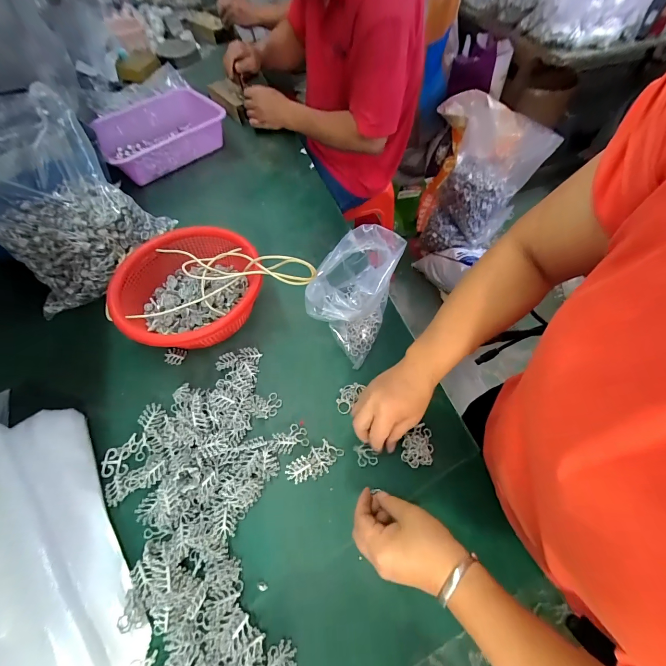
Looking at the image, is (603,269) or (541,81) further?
(541,81)

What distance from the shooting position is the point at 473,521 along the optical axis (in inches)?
14.86

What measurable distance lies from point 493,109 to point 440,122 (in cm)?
24.1

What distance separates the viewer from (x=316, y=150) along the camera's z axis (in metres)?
0.85

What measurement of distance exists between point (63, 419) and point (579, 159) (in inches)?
78.22

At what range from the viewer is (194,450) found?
1.332ft

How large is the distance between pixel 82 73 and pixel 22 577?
1.28 metres

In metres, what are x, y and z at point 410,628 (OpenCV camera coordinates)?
(0.082, 0.314, 0.326)

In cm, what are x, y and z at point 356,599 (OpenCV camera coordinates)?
(2.6, 29.5, 34.0)

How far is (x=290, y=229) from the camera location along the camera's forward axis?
67.8cm

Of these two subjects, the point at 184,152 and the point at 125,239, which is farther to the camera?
the point at 184,152

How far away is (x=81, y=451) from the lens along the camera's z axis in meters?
0.41

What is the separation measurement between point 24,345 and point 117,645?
476mm

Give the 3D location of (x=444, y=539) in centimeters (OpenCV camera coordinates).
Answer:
(10.3, 19.2, 28.5)

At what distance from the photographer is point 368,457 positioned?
0.41 meters

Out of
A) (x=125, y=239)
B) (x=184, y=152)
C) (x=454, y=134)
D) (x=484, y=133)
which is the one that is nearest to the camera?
(x=125, y=239)

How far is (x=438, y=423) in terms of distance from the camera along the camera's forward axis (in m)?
0.44

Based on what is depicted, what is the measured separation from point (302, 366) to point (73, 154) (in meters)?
0.51

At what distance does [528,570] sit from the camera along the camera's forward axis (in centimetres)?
35.0

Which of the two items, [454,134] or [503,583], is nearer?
[503,583]

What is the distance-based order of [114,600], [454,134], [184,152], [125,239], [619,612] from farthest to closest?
[454,134]
[184,152]
[125,239]
[114,600]
[619,612]

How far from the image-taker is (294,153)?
2.505 feet

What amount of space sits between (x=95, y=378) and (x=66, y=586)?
27.6 centimetres
